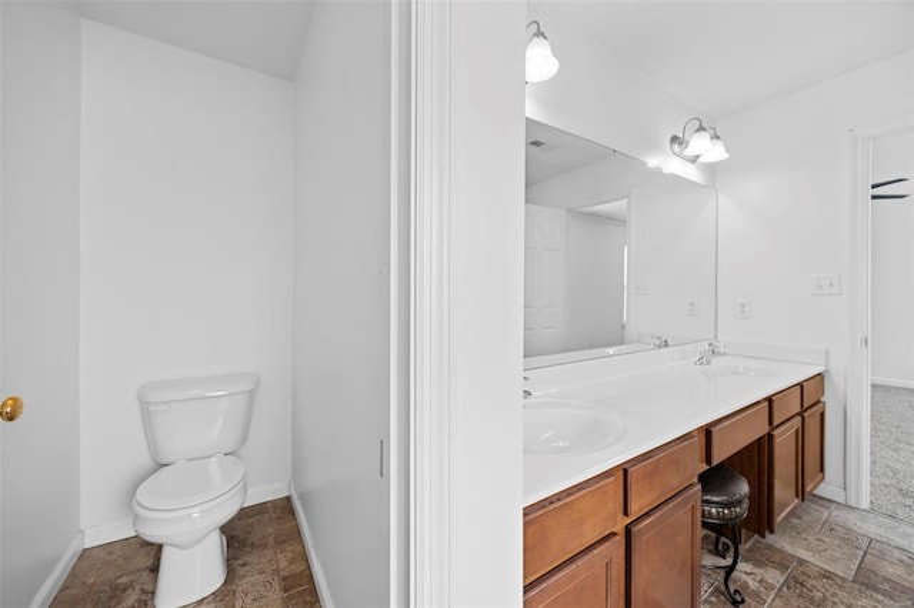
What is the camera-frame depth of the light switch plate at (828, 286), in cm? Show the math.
Edge pixels: (811, 285), (841, 285)
Real size across the line of sight ≈ 16.7 cm
Apparent size = 841 - 811 = 30 px
Focal length ≈ 380 px
Depth = focal length × real size / apparent size = 380 × 16.7 / 30 = 211.5 cm
